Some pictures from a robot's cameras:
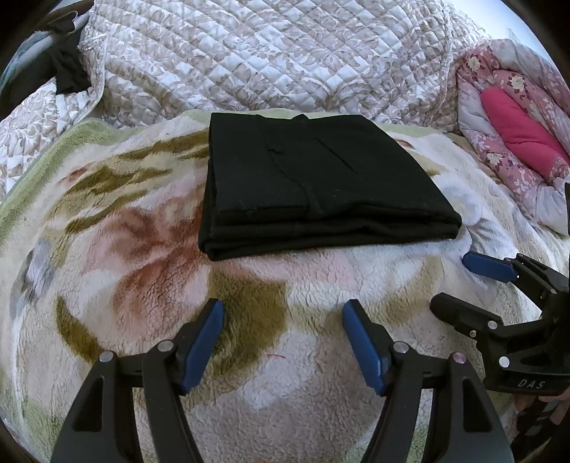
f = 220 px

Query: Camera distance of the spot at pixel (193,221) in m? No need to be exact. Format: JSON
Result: {"result_m": 0.17}
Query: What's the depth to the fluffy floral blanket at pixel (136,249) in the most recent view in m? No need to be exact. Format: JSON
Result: {"result_m": 0.15}
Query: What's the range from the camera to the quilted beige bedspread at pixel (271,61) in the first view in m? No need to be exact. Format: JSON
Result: {"result_m": 0.29}
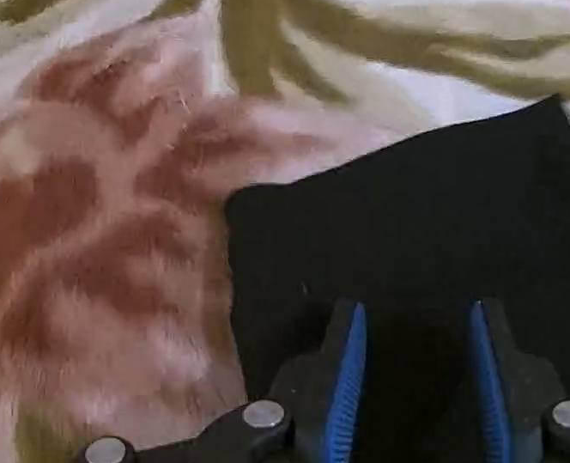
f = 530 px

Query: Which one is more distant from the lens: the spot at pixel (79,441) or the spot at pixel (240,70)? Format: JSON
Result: {"result": "spot at pixel (240,70)"}
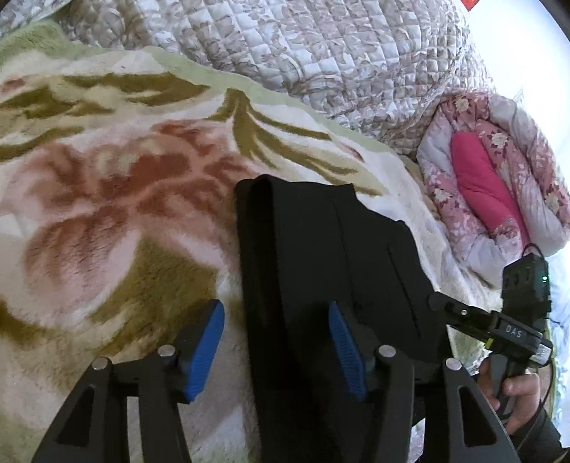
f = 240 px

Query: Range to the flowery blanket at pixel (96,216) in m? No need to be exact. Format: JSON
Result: {"result_m": 0.12}
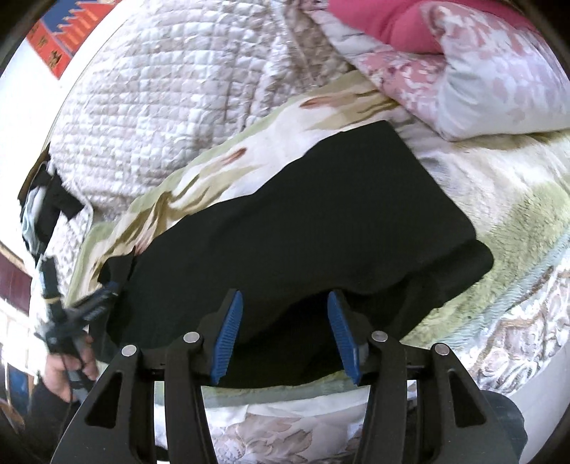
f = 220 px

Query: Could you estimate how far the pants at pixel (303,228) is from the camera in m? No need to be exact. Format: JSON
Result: {"result_m": 0.17}
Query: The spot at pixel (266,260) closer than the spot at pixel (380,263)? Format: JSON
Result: {"result": false}
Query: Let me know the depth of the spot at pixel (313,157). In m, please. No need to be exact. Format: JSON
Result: {"result_m": 0.20}
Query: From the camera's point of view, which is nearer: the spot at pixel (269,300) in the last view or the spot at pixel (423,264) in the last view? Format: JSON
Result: {"result": "spot at pixel (423,264) in the last view"}
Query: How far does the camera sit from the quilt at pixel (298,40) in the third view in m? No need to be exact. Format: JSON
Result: {"result_m": 0.32}
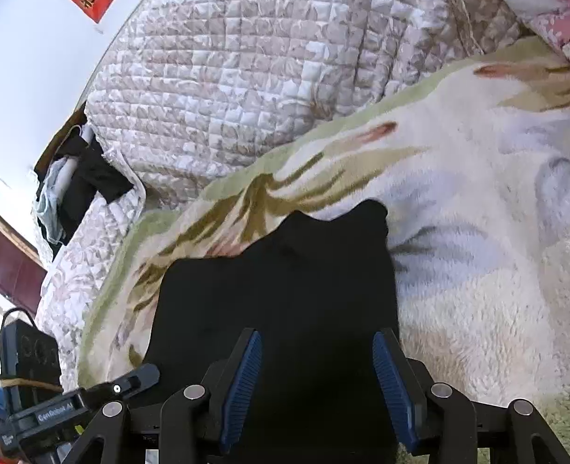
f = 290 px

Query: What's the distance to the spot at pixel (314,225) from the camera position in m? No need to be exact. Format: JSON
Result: {"result_m": 0.25}
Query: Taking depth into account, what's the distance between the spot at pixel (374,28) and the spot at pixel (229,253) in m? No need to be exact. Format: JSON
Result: {"result_m": 0.40}
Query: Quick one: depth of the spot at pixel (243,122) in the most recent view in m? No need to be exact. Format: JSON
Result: {"result_m": 0.51}
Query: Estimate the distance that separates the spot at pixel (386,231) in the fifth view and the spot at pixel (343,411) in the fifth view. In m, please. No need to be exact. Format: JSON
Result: {"result_m": 0.13}
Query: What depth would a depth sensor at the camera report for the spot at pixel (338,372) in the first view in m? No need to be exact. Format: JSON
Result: {"result_m": 0.09}
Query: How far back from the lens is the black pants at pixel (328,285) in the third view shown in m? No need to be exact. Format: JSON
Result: {"result_m": 0.13}
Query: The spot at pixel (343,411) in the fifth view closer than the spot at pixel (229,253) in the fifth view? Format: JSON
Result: {"result": true}
